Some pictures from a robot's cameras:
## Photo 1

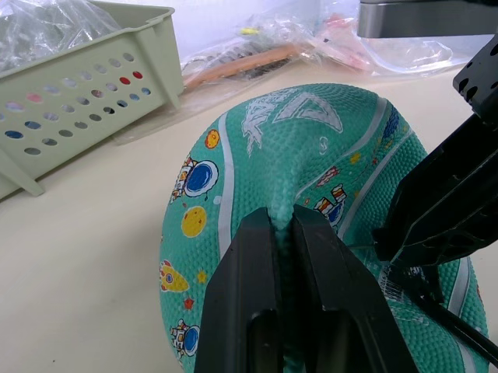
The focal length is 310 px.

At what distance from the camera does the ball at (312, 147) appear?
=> 0.106 m or so.
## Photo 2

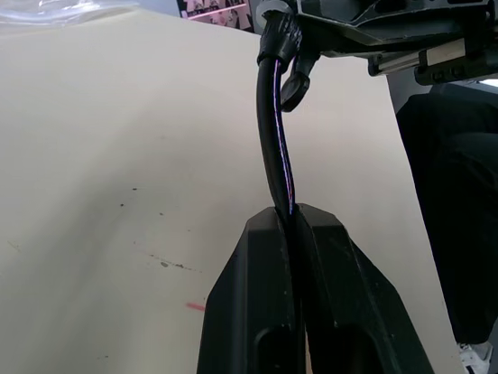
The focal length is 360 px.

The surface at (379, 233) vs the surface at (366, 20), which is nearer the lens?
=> Pretty sure it's the surface at (366, 20).
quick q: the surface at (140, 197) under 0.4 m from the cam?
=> yes
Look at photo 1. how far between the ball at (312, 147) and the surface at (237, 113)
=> About 0.040 m, straight-line.
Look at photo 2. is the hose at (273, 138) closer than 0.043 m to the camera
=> no
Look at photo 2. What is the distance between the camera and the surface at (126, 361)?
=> The depth is 0.143 m.
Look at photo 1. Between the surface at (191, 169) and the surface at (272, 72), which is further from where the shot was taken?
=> The surface at (272, 72), by depth.
